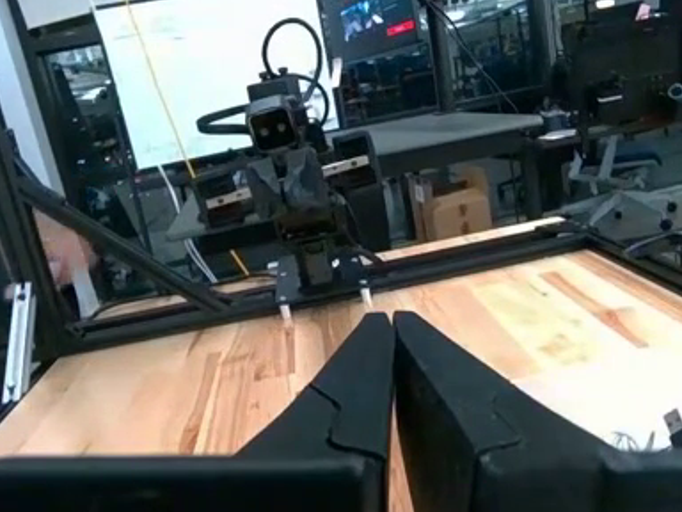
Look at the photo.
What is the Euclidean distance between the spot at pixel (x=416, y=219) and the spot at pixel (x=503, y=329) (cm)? 286 cm
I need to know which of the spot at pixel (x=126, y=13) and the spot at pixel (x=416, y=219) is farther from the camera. the spot at pixel (x=416, y=219)
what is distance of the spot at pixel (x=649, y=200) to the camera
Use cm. 340 cm
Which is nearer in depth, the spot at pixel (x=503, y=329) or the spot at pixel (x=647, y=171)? the spot at pixel (x=503, y=329)
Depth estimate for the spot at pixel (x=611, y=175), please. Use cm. 347 cm
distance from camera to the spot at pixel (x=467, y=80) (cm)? 345 cm
